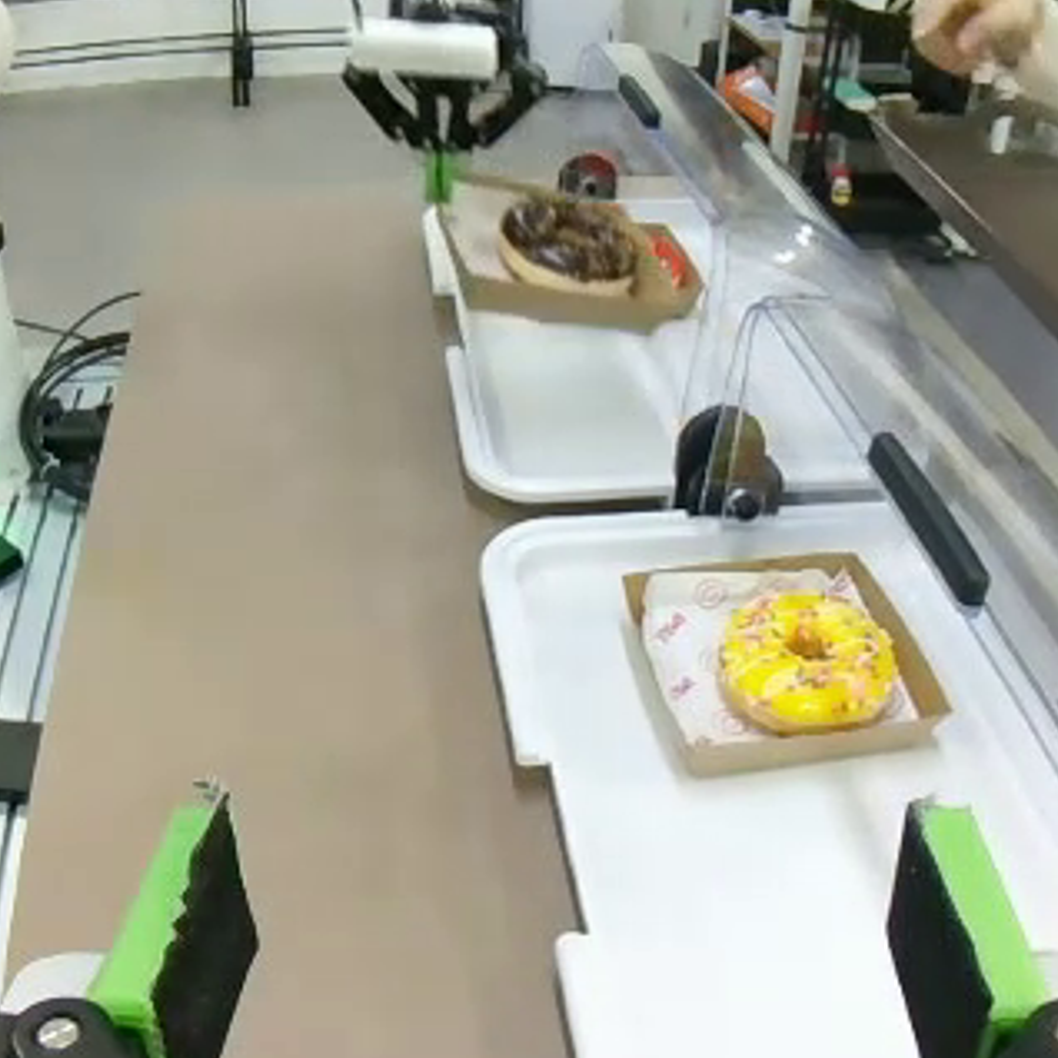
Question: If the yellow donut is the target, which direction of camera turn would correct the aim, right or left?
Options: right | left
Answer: right

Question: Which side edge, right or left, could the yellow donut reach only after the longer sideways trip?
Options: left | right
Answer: left

